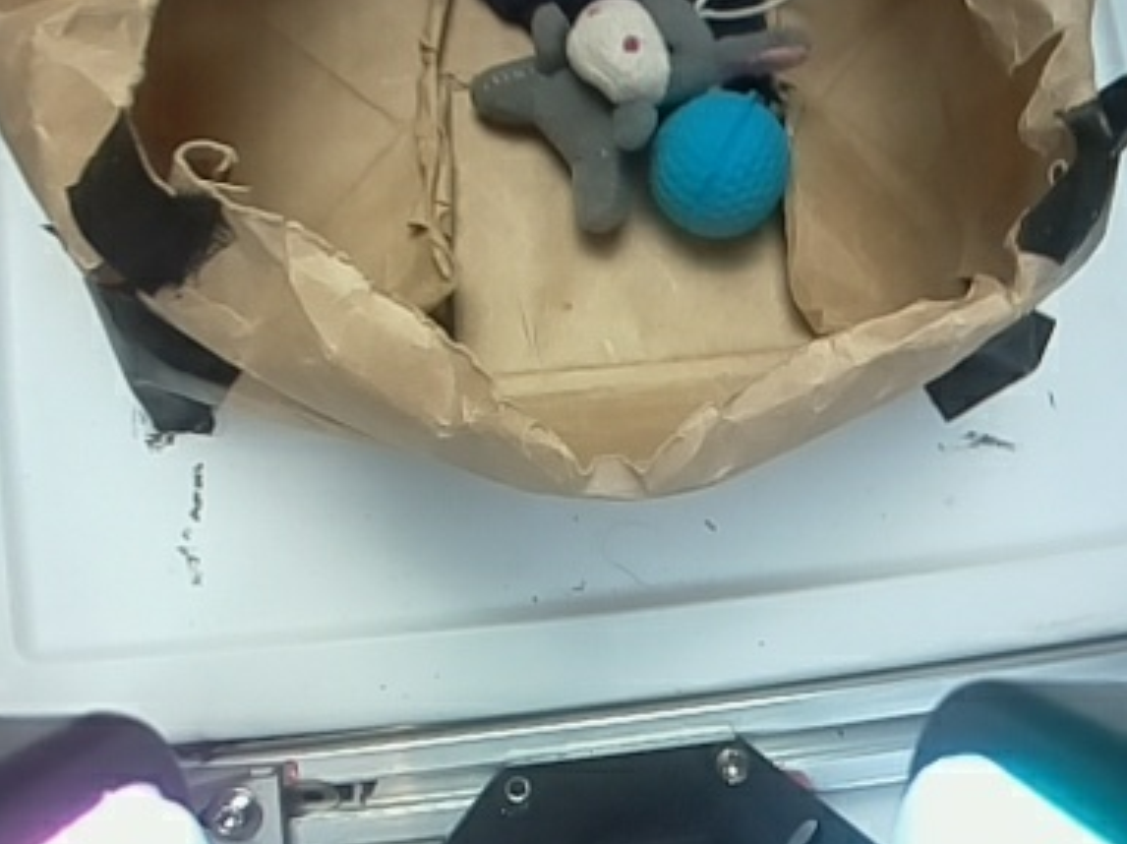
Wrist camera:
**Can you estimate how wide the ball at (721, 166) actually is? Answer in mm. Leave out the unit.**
38

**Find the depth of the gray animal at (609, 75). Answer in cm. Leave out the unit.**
25.7

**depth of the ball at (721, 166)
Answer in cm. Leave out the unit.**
26.4

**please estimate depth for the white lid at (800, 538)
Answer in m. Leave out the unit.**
0.288

